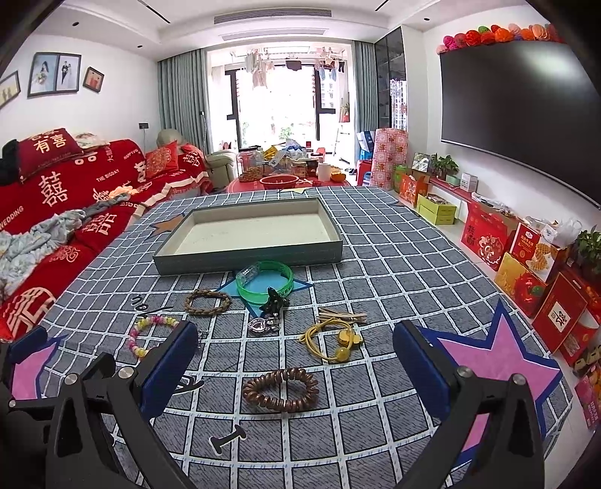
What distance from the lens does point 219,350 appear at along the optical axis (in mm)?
211

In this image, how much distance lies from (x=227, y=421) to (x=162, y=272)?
259 millimetres

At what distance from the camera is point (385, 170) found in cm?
248.0

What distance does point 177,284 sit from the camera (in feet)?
1.005

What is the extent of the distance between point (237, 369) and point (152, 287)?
203 millimetres

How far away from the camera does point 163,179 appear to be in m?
1.624

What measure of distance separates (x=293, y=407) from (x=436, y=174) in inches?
105.76

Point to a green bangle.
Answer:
[259, 297]

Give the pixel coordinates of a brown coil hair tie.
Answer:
[251, 389]

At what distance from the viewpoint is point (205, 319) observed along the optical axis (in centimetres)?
24.9

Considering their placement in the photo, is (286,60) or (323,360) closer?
(323,360)

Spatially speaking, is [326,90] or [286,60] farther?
[326,90]

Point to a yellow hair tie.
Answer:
(334, 339)

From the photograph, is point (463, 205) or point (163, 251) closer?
point (163, 251)

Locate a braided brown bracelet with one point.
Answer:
[195,307]

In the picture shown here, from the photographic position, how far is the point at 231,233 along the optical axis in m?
0.432

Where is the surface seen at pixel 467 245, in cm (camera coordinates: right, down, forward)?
(132.3, -9.0, 140.4)

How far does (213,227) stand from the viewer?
46.5 centimetres

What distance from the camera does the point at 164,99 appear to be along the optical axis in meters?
2.553

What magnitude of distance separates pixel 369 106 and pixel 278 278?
3653mm

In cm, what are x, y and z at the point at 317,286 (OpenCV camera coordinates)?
(2.9, 3.7, 29.3)
